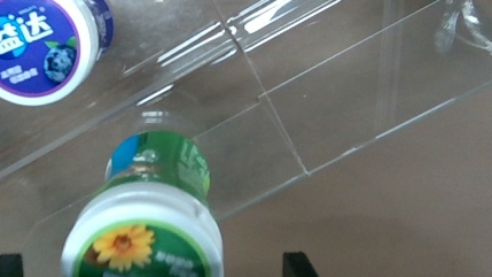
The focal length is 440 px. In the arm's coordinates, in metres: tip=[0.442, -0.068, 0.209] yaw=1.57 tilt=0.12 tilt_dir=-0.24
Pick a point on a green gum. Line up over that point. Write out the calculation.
Green gum: pixel (145, 258)
Going straight down, the gripper lands at: (157, 257)
Offset right in the picture: about -0.003 m
Offset up in the picture: about 0.006 m
Picture right, in the arm's axes = (cos(yaw), sin(yaw)) = (cos(1.57), sin(1.57)) = (0.001, 1.000)
Picture up, in the arm's axes = (-sin(yaw), cos(yaw)) = (-1.000, 0.001)
Move = offset right * picture right + offset up * picture up = -0.003 * (0.001, 1.000) + 0.006 * (-1.000, 0.001) = (-0.006, -0.003) m
Goal = tip + move = (0.442, -0.068) + (-0.006, -0.003) = (0.436, -0.071) m
Length of the move = sqrt((-0.006)^2 + (-0.003)^2) = 0.007 m
Lined up before the move (within 0.02 m)? 0.007 < 0.02, so yes
